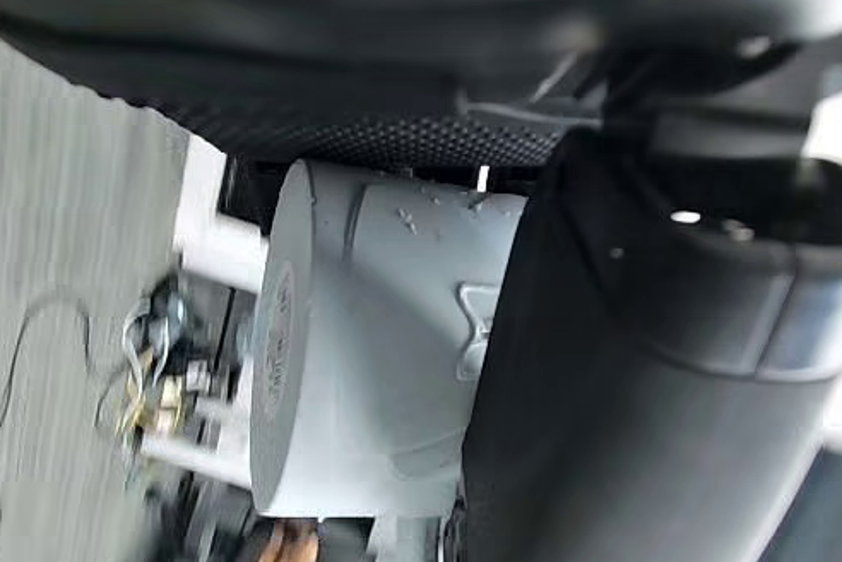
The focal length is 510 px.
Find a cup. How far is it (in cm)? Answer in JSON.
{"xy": [353, 341], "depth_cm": 7.3}
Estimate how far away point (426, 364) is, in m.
0.074
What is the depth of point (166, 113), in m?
0.070
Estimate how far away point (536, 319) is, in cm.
5.2
